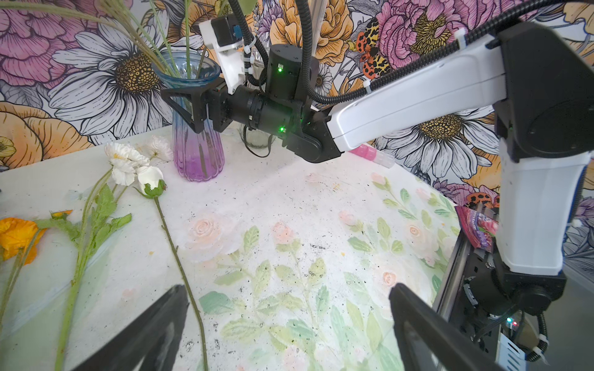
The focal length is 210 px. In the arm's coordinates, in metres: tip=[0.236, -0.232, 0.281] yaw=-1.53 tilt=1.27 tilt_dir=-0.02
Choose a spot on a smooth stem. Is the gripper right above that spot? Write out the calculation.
Smooth stem: pixel (203, 336)
Going straight down, the gripper lands: below the image
Offset right in the image: about -0.072 m
Offset up in the image: about 0.034 m
Image right, in the arm's axes = (cos(yaw), sin(yaw)) = (cos(-1.53), sin(-1.53)) = (0.041, -0.999)
Image up, in the arm's axes = (-sin(yaw), cos(yaw)) = (0.999, 0.041)
Move = offset right * image right + offset up * image up = -0.072 * (0.041, -0.999) + 0.034 * (0.999, 0.041) = (0.031, 0.073) m
Goal = tip + move = (0.236, -0.232) + (0.031, 0.073) = (0.267, -0.159) m
Length of the move = sqrt(0.031^2 + 0.073^2) = 0.079 m
Lined up (within 0.02 m)? 0.079 >= 0.02, so no
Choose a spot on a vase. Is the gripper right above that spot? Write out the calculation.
Vase: pixel (199, 156)
Going straight down, the gripper lands: below the image
Offset right in the image: about -0.148 m
Offset up in the image: about 0.305 m
Image right, in the arm's axes = (cos(yaw), sin(yaw)) = (cos(-1.53), sin(-1.53)) = (0.041, -0.999)
Image up, in the arm's axes = (-sin(yaw), cos(yaw)) = (0.999, 0.041)
Move = offset right * image right + offset up * image up = -0.148 * (0.041, -0.999) + 0.305 * (0.999, 0.041) = (0.299, 0.160) m
Goal = tip + move = (0.236, -0.232) + (0.299, 0.160) = (0.535, -0.072) m
Length of the move = sqrt(0.299^2 + 0.160^2) = 0.339 m
Lined up (within 0.02 m)? 0.339 >= 0.02, so no
